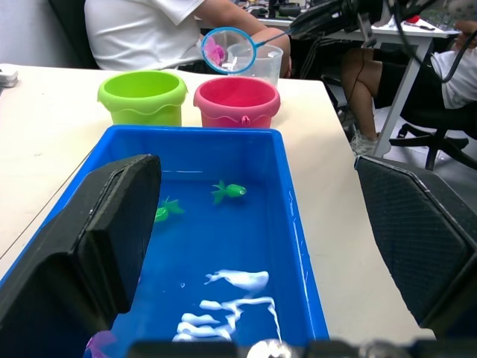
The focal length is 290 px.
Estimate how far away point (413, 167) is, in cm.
7.5
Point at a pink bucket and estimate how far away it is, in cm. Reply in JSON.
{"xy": [241, 110], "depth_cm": 34.4}
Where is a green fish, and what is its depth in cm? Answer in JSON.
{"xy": [234, 190], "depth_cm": 32.7}
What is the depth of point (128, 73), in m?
0.427
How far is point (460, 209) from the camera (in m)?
0.061
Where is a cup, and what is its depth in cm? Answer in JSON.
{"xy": [146, 89], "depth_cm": 43.9}
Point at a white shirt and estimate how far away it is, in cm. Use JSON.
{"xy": [133, 33], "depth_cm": 85.8}
